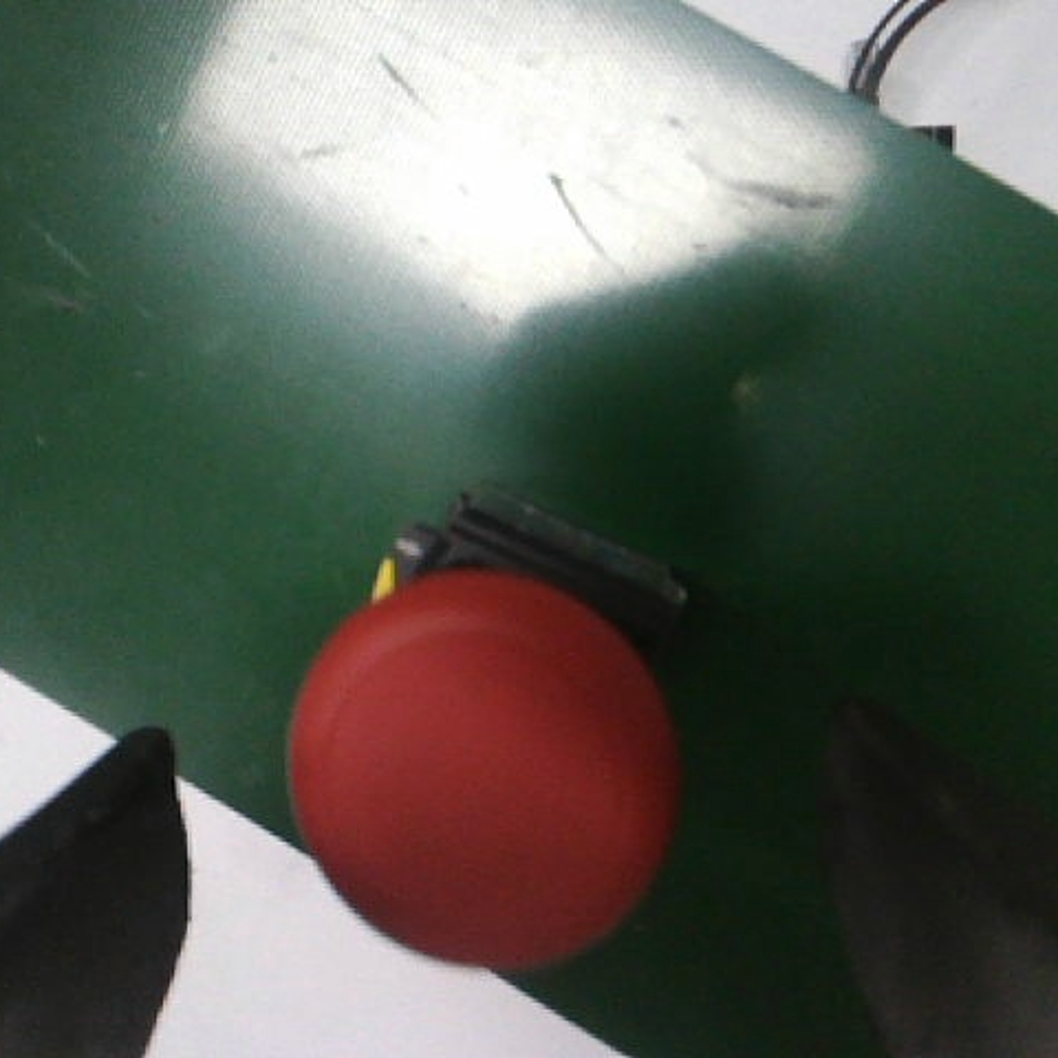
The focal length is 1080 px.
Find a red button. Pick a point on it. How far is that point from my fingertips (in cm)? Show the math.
Where the fingertips would meet: pixel (512, 799), depth ≈ 11.7 cm
Red button: pixel (486, 759), depth ≈ 10.1 cm
Ahead = object depth - fingertip depth = 10.1 - 11.7 = -1.6 cm
Right of the fingertips ≈ -0.3 cm
Down from the fingertips ≈ -0.8 cm
Straight-line distance = √(ahead² + right² + down²) = √((-1.6)² + (-0.3)² + (-0.8)²) = 1.8 cm
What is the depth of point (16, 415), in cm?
17.7
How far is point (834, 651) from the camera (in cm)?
16.6
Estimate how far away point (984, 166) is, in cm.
21.8
